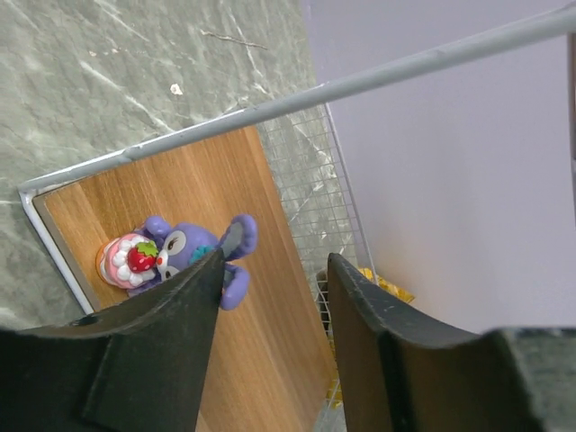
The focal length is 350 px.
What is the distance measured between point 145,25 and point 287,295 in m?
0.240

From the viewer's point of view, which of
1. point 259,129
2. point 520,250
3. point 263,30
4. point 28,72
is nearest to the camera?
point 28,72

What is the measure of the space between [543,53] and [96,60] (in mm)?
420

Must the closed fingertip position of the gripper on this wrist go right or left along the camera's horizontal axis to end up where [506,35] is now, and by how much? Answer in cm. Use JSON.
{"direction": "right", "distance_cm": 4.8}

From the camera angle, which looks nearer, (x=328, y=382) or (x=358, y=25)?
(x=328, y=382)

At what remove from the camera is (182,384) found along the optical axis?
0.320 feet

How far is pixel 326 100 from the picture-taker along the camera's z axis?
8.5 centimetres

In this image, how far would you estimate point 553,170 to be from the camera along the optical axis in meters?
0.397

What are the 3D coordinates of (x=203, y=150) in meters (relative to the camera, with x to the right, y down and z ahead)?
(-0.059, -0.048, 0.252)

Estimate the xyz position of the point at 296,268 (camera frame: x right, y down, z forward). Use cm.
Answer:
(1.0, 4.9, 34.5)

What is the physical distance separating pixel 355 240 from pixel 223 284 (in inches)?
15.59

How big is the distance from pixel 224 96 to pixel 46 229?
185mm

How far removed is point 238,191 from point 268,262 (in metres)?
0.068

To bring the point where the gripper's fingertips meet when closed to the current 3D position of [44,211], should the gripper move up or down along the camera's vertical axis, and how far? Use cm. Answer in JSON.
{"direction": "up", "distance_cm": 2.1}

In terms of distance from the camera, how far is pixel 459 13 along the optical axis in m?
0.388

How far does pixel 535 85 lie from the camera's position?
38.0 centimetres

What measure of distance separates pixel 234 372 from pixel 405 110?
1.224 ft

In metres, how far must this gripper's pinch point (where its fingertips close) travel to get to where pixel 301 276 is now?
0.206

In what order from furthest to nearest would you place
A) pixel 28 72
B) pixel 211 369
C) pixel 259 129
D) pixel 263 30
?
pixel 263 30 → pixel 259 129 → pixel 211 369 → pixel 28 72

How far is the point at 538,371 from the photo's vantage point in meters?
0.031

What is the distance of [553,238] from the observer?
1.373 ft

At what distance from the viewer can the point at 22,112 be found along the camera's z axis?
16.5cm

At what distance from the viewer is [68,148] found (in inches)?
7.16

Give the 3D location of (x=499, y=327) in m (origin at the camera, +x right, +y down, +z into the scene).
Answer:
(0.292, 0.150, 0.480)

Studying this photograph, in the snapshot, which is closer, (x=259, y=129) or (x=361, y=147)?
(x=259, y=129)

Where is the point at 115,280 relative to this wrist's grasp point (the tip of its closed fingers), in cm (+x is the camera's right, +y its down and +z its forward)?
(-7.6, 1.2, 1.8)

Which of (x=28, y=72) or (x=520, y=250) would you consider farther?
(x=520, y=250)
